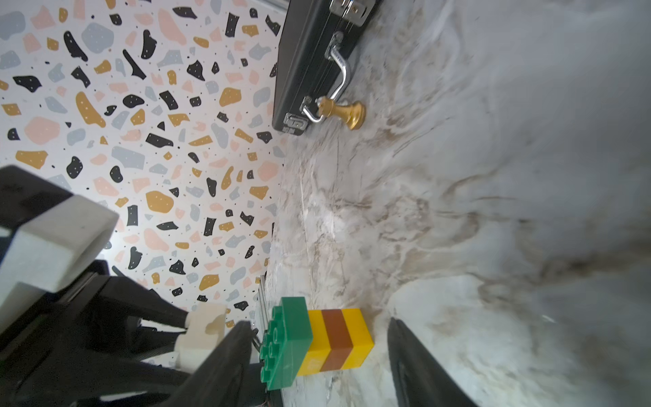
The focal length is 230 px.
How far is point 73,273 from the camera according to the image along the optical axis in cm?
10.6

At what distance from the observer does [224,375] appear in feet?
0.232

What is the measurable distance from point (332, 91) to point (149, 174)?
53.7 centimetres

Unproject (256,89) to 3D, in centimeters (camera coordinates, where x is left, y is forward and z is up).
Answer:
(17.7, 63.1, 29.0)

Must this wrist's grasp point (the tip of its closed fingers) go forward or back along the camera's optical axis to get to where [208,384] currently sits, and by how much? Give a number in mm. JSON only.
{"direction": "back", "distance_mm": 33}

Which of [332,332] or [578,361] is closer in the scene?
[578,361]

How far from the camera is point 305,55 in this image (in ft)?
0.960

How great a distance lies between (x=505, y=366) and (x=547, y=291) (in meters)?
0.037

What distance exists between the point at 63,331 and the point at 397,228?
213 millimetres

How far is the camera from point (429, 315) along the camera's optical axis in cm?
14.1

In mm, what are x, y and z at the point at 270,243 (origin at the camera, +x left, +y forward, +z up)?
(161, 726, -123)

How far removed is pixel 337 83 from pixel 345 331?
11.39 inches

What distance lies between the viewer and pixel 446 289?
0.132 meters

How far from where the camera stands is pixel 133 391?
126 millimetres

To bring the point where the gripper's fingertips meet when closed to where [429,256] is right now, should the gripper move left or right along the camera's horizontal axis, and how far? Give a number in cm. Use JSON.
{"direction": "right", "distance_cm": 6.9}

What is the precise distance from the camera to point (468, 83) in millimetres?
135

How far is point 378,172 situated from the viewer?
0.208m

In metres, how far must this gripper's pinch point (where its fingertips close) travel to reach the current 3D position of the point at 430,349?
0.084

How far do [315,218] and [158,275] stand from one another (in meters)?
0.571

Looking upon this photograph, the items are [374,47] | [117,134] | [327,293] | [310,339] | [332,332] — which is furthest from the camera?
[117,134]

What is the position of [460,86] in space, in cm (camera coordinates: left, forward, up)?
(-8.6, 14.0, 6.6)

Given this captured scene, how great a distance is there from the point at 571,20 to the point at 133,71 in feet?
2.433

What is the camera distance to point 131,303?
0.509 feet

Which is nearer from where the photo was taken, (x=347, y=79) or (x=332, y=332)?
(x=332, y=332)

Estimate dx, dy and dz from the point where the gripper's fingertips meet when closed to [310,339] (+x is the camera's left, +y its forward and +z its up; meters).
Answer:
(0.008, 0.063, -0.038)

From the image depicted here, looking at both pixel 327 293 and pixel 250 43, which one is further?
pixel 250 43

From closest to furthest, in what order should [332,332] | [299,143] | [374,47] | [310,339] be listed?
[310,339]
[332,332]
[374,47]
[299,143]
